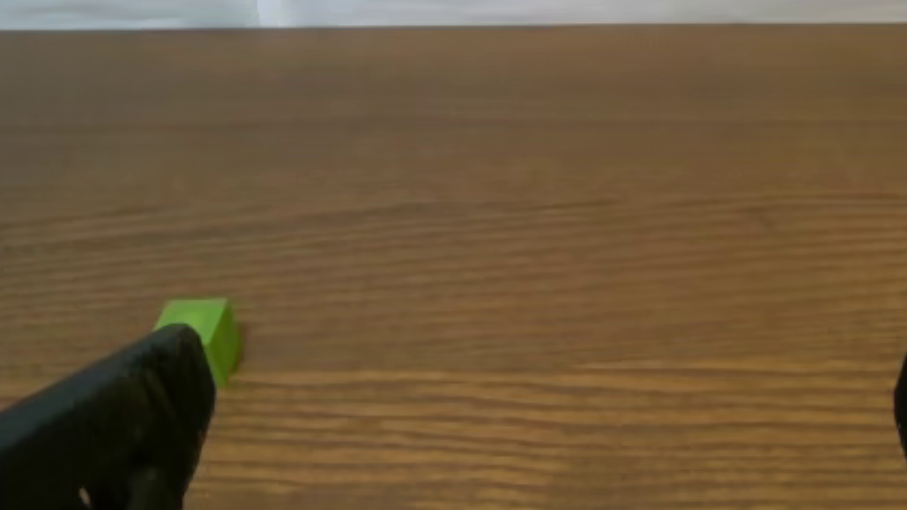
[request] If we only count the gripper's forward direction, how far is the small green hard-edged cube at pixel [217, 316] from the fingertips? Measure in inches. Return JSON.
[reply] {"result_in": 6}
[request] Sideways distance, fingertips to the small green hard-edged cube at pixel [217, 316]? Measure in inches. Return JSON. Count right as positive.
[reply] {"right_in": -6}
